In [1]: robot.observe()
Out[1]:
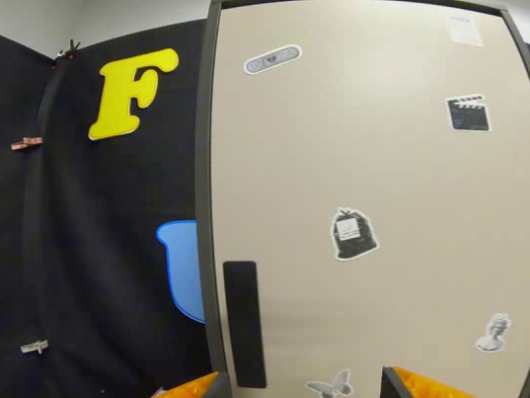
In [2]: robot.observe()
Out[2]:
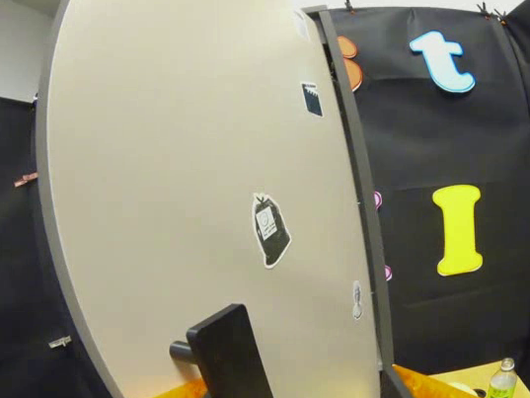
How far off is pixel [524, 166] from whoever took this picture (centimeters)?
73.4cm

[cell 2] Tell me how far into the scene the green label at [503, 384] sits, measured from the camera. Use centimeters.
36.9cm

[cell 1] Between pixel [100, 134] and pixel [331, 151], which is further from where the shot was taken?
pixel [100, 134]

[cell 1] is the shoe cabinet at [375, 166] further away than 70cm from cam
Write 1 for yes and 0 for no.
0

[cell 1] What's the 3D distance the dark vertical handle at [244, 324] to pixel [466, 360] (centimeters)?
23.7cm

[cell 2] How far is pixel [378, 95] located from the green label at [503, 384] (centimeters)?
85.9cm

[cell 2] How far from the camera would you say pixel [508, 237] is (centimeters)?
74.7cm

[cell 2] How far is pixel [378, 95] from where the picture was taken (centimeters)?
83.0cm

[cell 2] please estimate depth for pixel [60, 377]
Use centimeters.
81.3cm

